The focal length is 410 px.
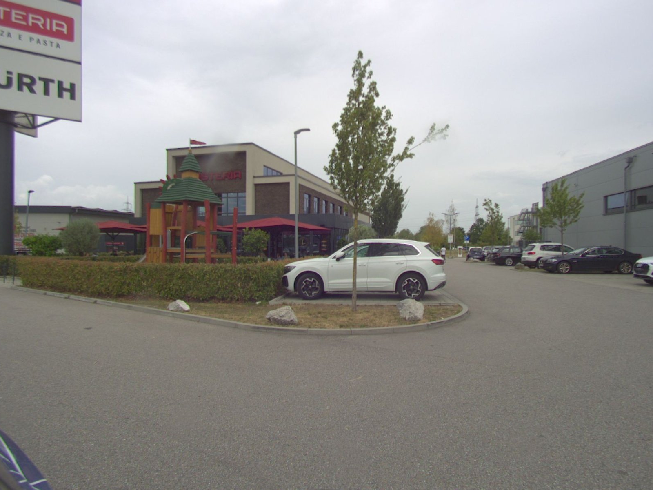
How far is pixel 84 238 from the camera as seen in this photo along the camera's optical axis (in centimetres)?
1911

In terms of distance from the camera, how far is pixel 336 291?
1152cm

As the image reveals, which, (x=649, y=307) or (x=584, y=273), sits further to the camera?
(x=584, y=273)

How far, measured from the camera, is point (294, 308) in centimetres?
1019

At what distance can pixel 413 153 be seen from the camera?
918cm

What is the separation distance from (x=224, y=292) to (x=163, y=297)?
188 centimetres

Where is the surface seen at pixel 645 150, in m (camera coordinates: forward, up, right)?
(21.81, 4.93, 17.16)

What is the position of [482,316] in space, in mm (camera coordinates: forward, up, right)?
(8717, -1484, 3340)

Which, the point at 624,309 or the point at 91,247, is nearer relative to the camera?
the point at 624,309

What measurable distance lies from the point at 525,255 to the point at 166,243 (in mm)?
21773

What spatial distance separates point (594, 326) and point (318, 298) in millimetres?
6626

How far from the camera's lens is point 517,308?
9651 mm

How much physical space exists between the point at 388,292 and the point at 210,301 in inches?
196

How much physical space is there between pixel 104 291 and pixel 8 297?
4537 millimetres

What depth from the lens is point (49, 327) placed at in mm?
8003

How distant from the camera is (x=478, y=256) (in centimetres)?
3967

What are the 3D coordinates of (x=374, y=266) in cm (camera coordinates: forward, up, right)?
(1132, -57, 135)

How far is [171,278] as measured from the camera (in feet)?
37.6

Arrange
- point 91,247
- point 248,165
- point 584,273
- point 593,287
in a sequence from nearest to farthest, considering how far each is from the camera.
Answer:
point 593,287
point 91,247
point 584,273
point 248,165

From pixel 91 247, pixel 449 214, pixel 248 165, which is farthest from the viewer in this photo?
pixel 449 214

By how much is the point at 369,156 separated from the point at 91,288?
9326mm

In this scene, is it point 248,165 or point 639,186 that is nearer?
point 639,186

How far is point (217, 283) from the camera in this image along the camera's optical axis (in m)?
11.2
